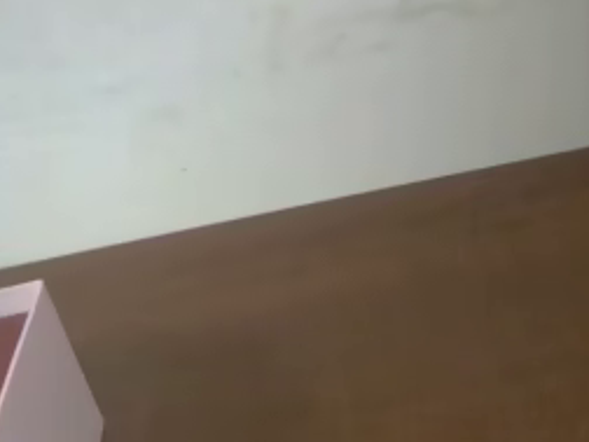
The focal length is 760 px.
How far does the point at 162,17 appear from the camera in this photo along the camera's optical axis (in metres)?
0.576

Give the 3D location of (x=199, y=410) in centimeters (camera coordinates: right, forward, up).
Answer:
(-5.1, 40.5, -10.3)

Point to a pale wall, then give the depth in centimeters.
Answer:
[262,33], 58.3 centimeters

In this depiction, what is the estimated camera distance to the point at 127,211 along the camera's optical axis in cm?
63.5

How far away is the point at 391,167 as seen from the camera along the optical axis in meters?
0.626

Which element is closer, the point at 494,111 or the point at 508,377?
the point at 508,377

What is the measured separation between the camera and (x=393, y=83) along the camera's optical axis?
60.0 centimetres

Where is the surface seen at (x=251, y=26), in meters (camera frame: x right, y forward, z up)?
(-0.032, 0.581, 0.144)

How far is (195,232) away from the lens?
0.627 metres

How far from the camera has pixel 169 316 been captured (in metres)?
0.506

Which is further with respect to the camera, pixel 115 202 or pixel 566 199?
pixel 115 202

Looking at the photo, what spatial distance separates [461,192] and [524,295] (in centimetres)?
16.2

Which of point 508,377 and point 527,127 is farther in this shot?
point 527,127

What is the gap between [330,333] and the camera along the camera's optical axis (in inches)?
17.67

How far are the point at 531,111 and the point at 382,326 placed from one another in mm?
264

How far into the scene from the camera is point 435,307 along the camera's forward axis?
45.0 cm

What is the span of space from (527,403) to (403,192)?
10.90 inches

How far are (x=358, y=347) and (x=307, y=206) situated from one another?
215mm
